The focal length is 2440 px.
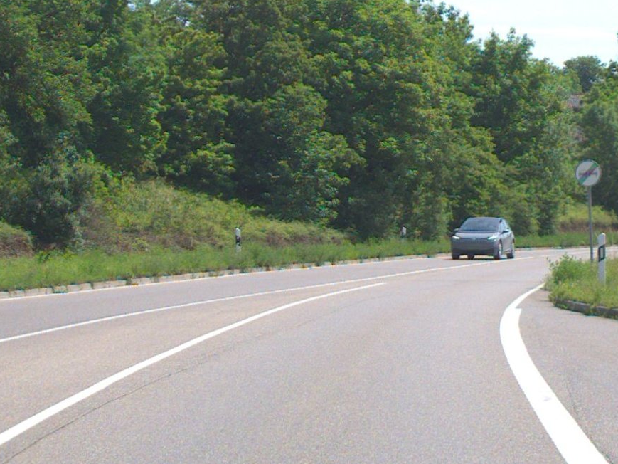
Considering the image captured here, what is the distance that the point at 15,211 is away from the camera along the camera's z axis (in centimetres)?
7019

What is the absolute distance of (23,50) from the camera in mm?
69317

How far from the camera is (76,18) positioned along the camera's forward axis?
2780 inches

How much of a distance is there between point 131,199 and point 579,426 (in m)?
57.3

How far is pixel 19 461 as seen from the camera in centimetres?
1525

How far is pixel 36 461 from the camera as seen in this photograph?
50.0 feet

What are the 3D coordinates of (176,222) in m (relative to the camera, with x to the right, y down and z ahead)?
(-4.22, -0.31, 77.91)

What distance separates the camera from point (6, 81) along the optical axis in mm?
68289

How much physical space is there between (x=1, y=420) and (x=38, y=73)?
172ft

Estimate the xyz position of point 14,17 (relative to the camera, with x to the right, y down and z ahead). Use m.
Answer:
(-7.95, -5.76, 65.80)

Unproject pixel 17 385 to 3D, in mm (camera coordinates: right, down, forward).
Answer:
(-2586, 1350, 21610)

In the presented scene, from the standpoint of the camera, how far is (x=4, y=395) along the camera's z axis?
20.7 metres

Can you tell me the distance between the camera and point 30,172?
70.5 metres

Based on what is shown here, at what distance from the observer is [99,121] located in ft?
239
